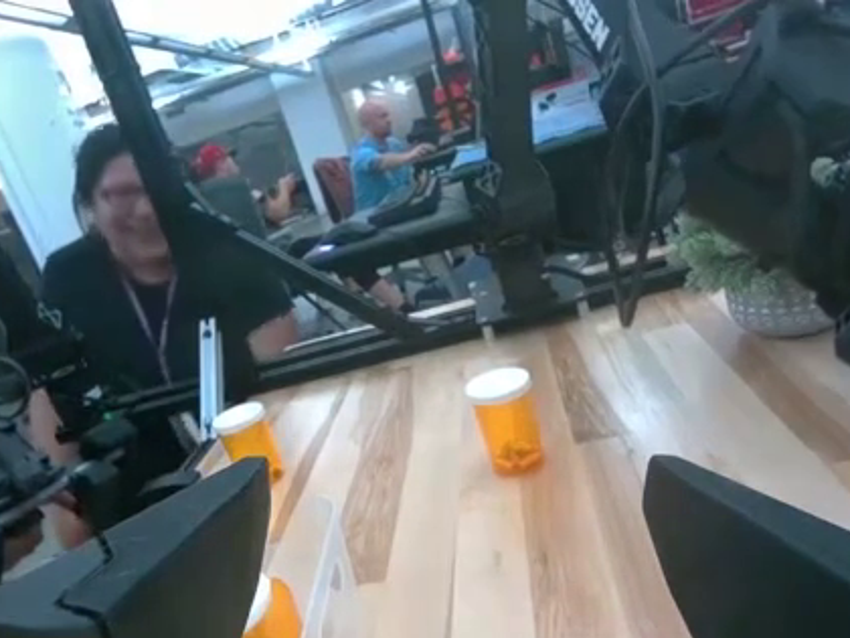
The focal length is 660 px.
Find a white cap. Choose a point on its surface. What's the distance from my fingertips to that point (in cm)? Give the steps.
Where the fingertips would meet: pixel (461, 481), depth ≈ 10.9 cm
White cap: pixel (500, 385), depth ≈ 45.2 cm
Forward = object depth - fingertip depth = 45.2 - 10.9 = 34.3 cm
Right of the fingertips ≈ 6.0 cm
Down from the fingertips ≈ -0.8 cm
Total distance = sqrt(forward^2 + right^2 + down^2) = sqrt(34.3^2 + 6.0^2 + (-0.8)^2) = 34.8 cm
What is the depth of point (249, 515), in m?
0.094
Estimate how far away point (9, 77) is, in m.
3.671
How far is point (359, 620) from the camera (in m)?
0.374
